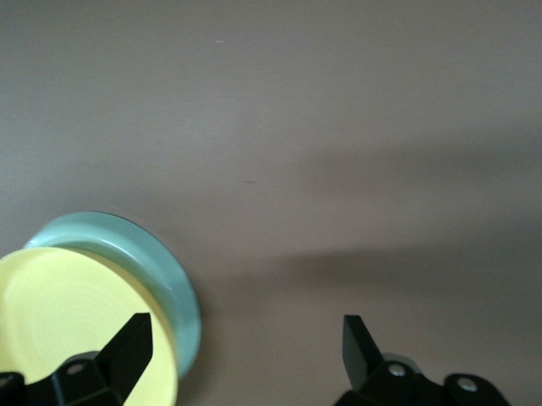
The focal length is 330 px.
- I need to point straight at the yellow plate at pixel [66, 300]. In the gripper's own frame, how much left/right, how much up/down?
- Left 152 mm, down 27 mm
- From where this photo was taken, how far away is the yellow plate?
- About 257 mm
